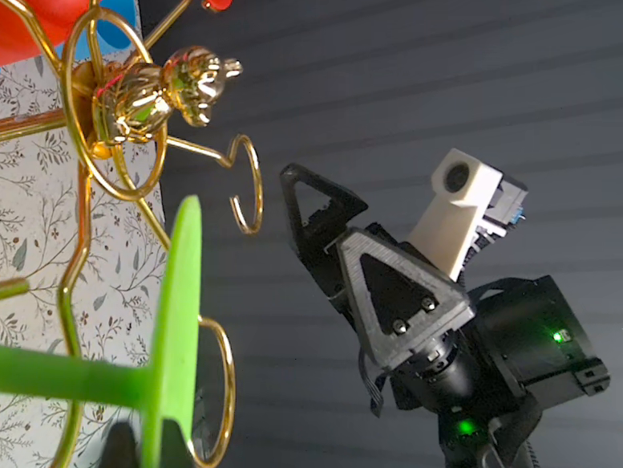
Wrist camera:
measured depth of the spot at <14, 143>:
49.6 cm
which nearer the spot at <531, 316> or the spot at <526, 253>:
the spot at <531, 316>
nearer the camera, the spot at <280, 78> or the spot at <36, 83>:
the spot at <36, 83>
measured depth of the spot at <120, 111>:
17.0 cm
